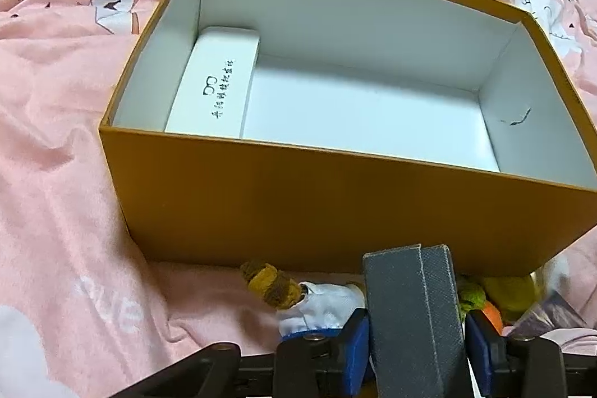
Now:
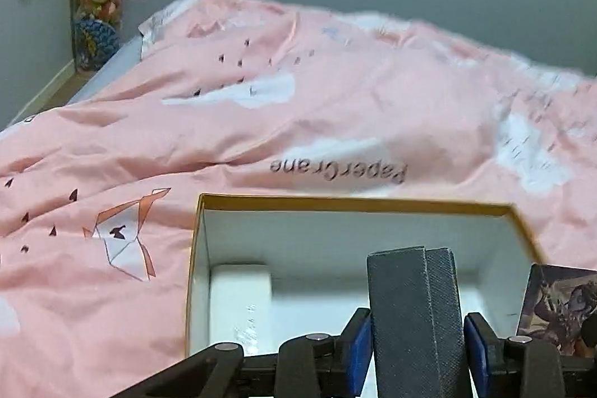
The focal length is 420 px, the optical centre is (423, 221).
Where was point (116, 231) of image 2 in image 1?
[110, 5]
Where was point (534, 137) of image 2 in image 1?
[555, 9]
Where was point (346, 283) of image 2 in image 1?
[340, 70]
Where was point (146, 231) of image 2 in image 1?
[140, 6]
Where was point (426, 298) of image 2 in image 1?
moved
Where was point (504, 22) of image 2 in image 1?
out of view
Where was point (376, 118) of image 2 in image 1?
out of view
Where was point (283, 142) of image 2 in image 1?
out of view
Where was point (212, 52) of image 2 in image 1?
out of view
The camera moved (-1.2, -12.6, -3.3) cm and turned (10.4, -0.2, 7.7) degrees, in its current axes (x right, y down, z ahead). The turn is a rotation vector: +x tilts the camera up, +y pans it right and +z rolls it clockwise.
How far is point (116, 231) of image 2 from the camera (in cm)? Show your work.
Match in image 1: (110, 5)
Lens distortion: too large to triangulate
Estimated depth ≈ 34.8 cm
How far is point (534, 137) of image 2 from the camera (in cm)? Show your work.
Match in image 1: (555, 9)
Lens distortion: too large to triangulate
Estimated depth ≈ 73.6 cm
